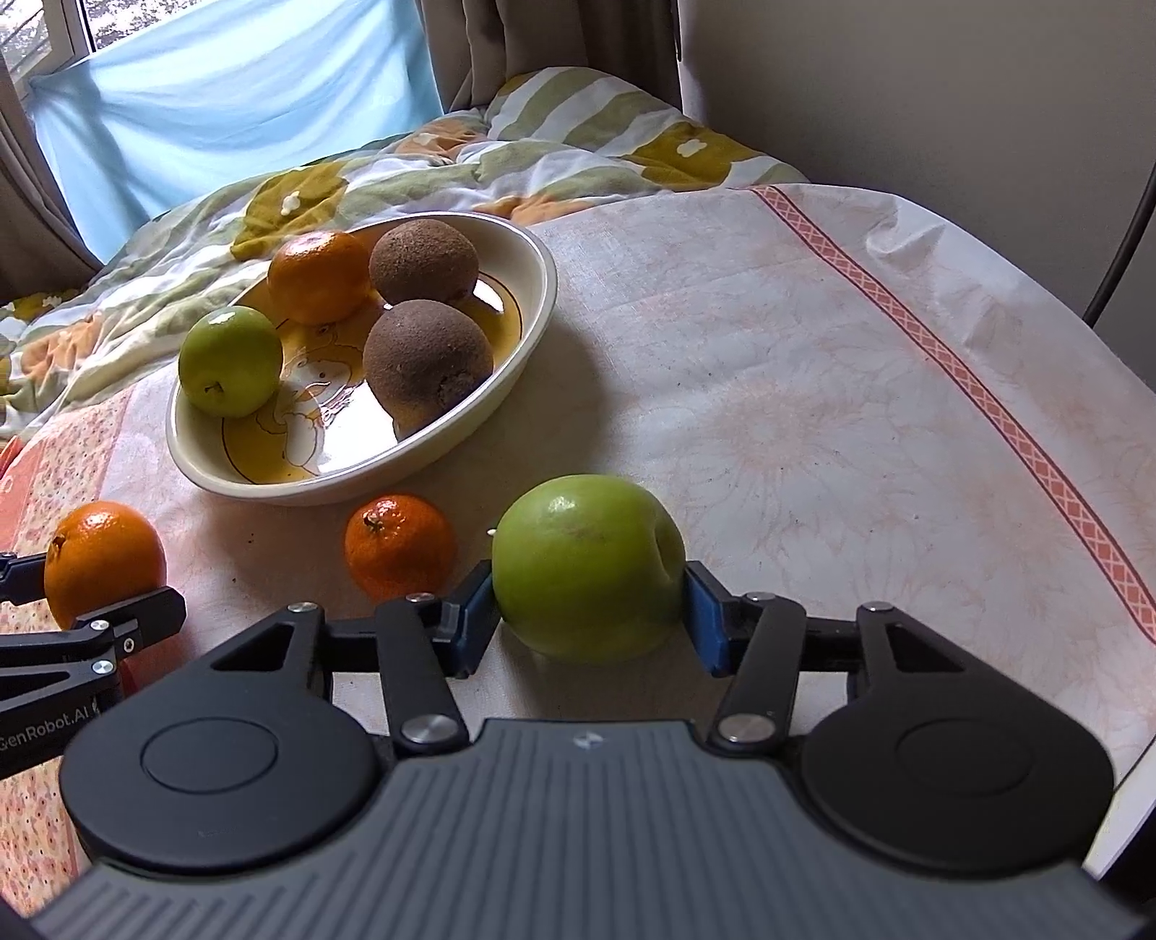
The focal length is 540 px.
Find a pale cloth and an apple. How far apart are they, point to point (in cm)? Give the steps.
Pale cloth: pixel (712, 364), depth ≈ 23.2 cm
Apple: pixel (587, 553), depth ≈ 11.1 cm
Difference across the image ≈ 8.0 cm
Depth difference = 23.2 − 11.1 = 12.1 cm
Distance = √(difference across the image² + depth difference²) = √(8.0² + 12.1²) = 14.5 cm
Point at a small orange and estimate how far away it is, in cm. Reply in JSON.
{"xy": [399, 540], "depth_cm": 15.6}
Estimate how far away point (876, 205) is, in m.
0.285
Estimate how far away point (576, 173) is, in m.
0.716
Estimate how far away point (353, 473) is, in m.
0.165
